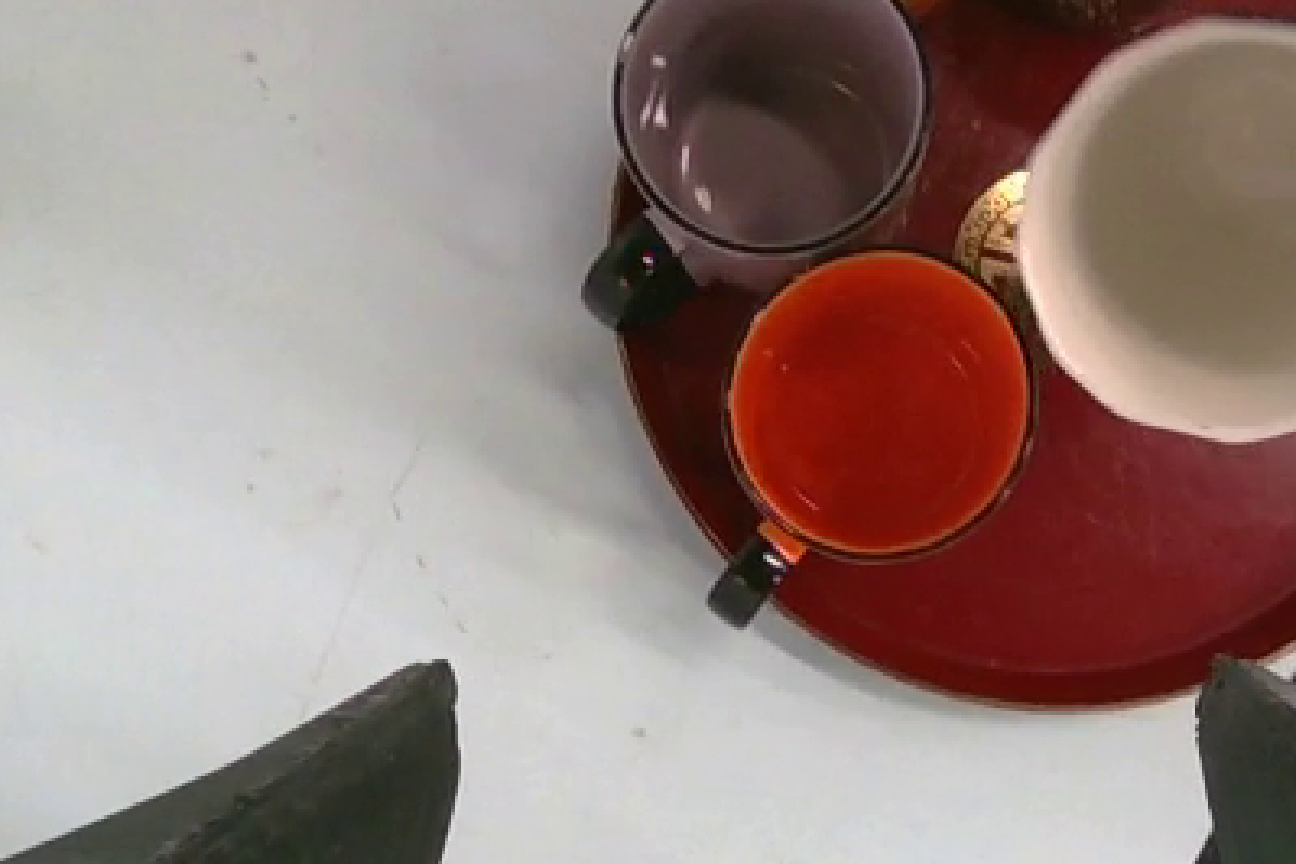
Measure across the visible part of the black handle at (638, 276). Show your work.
Real size ≈ 3.0 cm
Edges: (593, 310), (673, 250)
Size in pixels = √((673 − 593)² + (310 − 250)²) = 100 px
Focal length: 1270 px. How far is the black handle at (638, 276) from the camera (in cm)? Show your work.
Depth = focal length × real size / size in pixels = 1270 × 3.0 / 100 = 38.1 cm
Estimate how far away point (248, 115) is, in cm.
44.1
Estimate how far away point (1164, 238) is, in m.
0.27
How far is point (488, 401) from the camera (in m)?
0.44
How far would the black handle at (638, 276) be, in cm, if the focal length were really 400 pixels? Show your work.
Depth = focal length × real size / size in pixels = 400 × 3.0 / 100 = 12.0 cm
